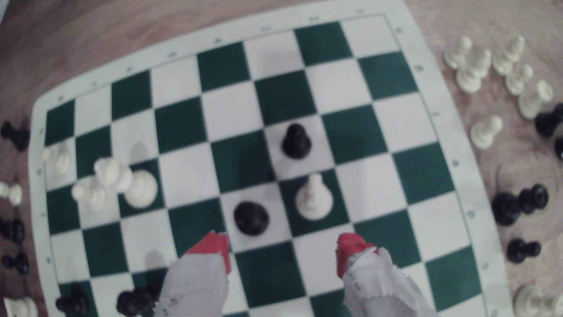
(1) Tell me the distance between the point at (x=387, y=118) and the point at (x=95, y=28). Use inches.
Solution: 10 inches
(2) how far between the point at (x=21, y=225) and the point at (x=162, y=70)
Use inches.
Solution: 7 inches
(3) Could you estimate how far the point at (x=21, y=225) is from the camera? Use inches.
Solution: 9 inches
